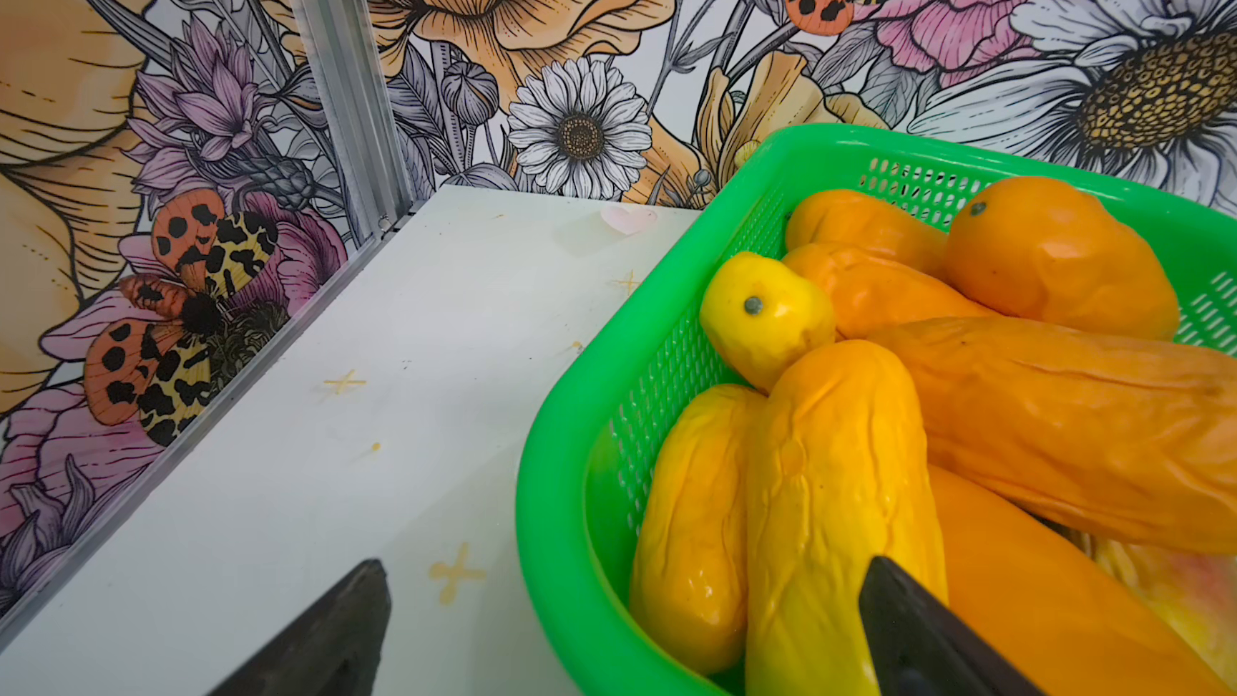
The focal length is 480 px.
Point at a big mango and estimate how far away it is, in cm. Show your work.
Pixel: (839, 498)
Opposite edges: (747, 548), (941, 550)
Size in pixels = sqrt((941 - 747)**2 + (550 - 548)**2) = 194 px
Actual size ~ 5.3 cm
Depth = focal length * actual size / size in pixels = 480 * 5.3 / 194 = 13.1 cm
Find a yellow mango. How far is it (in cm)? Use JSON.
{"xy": [686, 599], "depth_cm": 14.7}
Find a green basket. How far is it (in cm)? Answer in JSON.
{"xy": [582, 608], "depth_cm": 10.4}
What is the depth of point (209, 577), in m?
0.196
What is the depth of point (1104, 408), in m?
0.154
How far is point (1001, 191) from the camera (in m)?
0.231
